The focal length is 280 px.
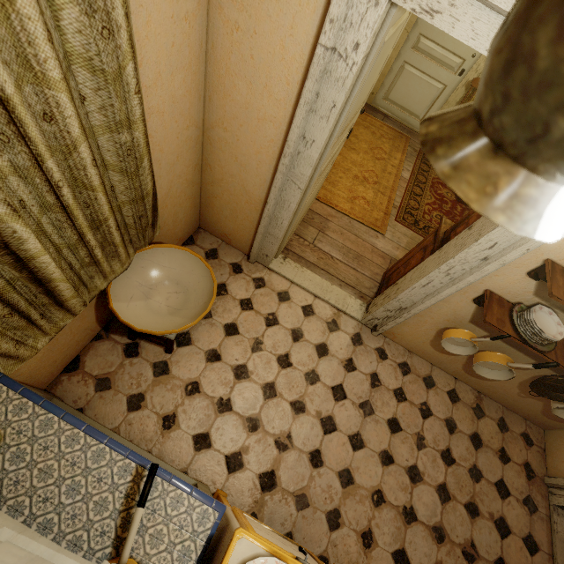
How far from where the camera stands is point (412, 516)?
86.5 inches

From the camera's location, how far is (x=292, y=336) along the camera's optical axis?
263 centimetres

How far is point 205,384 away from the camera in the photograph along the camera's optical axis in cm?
224

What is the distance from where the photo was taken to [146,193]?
156cm

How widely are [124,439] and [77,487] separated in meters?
0.70

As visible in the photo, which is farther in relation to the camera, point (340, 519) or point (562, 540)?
point (562, 540)

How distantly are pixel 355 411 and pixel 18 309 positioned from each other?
2402mm

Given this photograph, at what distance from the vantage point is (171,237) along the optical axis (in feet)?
8.12

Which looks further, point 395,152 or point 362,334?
point 395,152

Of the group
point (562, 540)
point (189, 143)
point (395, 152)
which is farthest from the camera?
point (395, 152)

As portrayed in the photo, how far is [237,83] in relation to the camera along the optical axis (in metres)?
1.66

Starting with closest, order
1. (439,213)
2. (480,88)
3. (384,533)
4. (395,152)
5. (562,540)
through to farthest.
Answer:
(480,88)
(384,533)
(562,540)
(439,213)
(395,152)

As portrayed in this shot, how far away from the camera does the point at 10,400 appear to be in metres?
1.24

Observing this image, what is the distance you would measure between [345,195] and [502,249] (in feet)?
7.73

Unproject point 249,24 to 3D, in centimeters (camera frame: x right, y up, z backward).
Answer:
(-16, 129, -141)

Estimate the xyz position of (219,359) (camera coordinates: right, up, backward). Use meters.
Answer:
(-0.52, -0.64, -2.36)

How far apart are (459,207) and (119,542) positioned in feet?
17.2

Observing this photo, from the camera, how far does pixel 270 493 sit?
2.02 m

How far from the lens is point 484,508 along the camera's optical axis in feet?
7.80

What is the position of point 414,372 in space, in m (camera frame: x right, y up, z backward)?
(1.32, -0.90, -2.81)

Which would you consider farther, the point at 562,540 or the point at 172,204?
the point at 562,540

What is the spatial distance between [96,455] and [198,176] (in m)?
1.97

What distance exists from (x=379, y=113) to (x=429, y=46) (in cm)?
110
